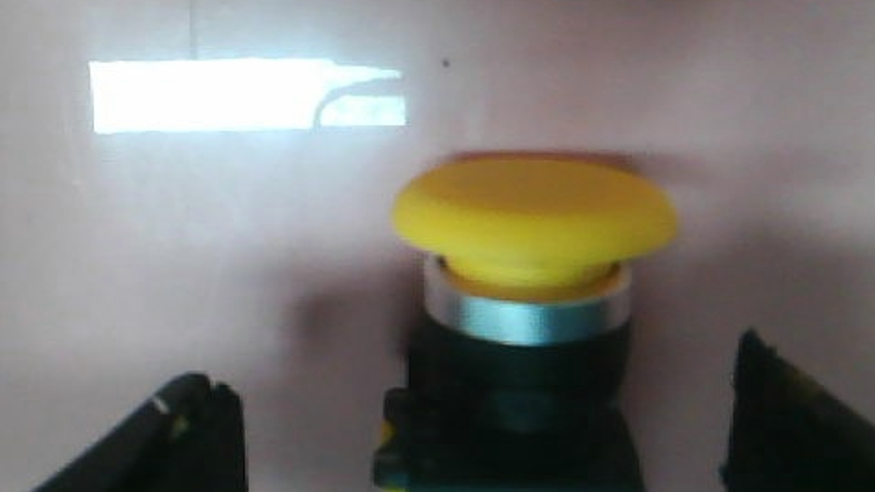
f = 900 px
**Question:** Is the gripper pointing at the yellow-capped push button tightly enough, meaning within 1 cm?
**Answer:** no

**Question:** Could you estimate how far the yellow-capped push button is from the camera in cm? Answer in a sentence.
**Answer:** The yellow-capped push button appears at a camera distance of 11.3 cm.

